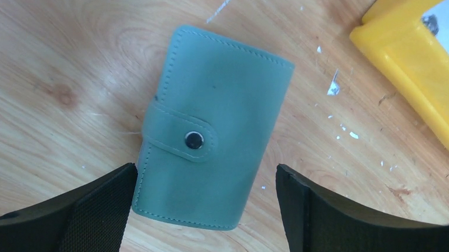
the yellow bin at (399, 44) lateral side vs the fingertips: Right
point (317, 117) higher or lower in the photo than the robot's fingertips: Higher
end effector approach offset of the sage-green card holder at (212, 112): 1.4 cm
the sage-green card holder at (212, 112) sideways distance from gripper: Right: 0.4 cm
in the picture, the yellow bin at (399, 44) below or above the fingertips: Above
